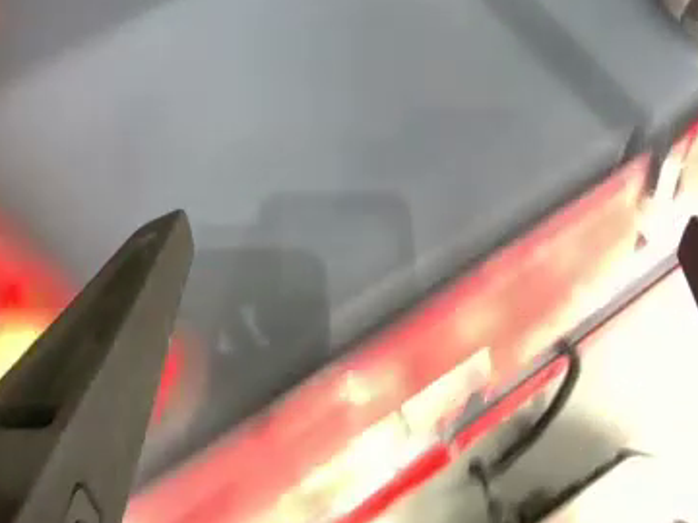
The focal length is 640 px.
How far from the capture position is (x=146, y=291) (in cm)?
10.2

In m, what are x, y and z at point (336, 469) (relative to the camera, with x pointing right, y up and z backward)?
(-0.004, -0.066, -0.204)

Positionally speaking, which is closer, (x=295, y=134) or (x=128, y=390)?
(x=128, y=390)

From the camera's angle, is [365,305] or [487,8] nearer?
[365,305]

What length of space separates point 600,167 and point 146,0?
16.7cm

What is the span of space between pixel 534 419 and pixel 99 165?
0.97 meters

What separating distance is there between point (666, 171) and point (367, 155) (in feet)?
0.33

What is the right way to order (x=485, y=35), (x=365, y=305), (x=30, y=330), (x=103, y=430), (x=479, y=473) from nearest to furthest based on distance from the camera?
(x=103, y=430)
(x=30, y=330)
(x=365, y=305)
(x=485, y=35)
(x=479, y=473)

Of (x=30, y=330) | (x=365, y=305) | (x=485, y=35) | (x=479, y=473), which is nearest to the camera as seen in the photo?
(x=30, y=330)

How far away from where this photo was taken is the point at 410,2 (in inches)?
8.96

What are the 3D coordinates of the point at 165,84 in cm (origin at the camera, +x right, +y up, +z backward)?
(-6.1, 5.9, -21.8)

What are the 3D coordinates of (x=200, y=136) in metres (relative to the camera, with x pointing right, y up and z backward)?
(-0.047, 0.040, -0.211)

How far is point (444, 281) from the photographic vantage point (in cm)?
19.3

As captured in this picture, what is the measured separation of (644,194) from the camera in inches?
8.33

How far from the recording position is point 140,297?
0.10 meters

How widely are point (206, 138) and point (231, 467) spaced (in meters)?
0.10

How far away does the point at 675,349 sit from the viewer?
3.583 ft

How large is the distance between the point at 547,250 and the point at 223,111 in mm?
114

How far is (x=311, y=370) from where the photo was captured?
18.4 cm

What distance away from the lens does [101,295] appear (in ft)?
0.32

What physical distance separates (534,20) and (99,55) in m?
0.15

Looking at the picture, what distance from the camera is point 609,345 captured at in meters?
1.09

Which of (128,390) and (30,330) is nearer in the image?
(128,390)
